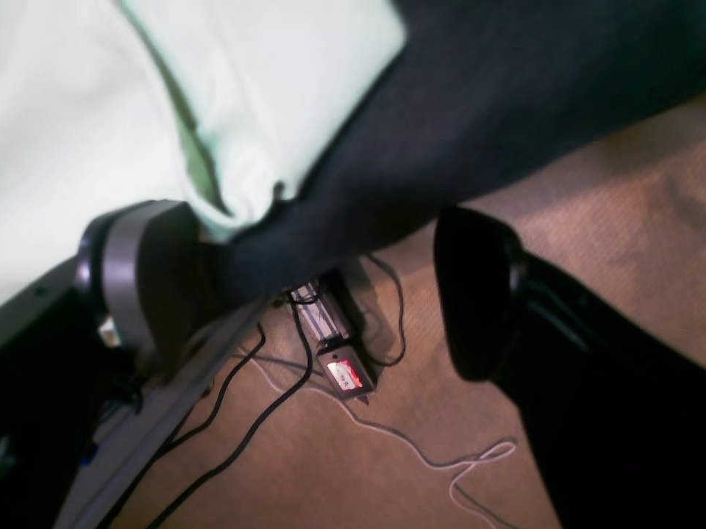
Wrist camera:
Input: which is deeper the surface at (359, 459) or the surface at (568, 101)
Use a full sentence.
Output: When the surface at (359, 459) and the surface at (568, 101) are compared by camera distance, the farther is the surface at (359, 459).
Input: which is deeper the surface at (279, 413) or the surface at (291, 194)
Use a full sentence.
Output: When the surface at (279, 413) and the surface at (291, 194) are compared by camera distance, the farther is the surface at (279, 413).
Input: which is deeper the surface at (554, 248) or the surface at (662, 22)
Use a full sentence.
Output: When the surface at (554, 248) and the surface at (662, 22) are compared by camera distance, the farther is the surface at (554, 248).
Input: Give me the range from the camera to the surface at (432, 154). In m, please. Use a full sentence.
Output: The surface at (432, 154) has a depth from the camera of 0.109 metres.
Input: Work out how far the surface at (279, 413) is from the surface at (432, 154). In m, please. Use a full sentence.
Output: From the surface at (279, 413) to the surface at (432, 154) it is 1.104 metres.
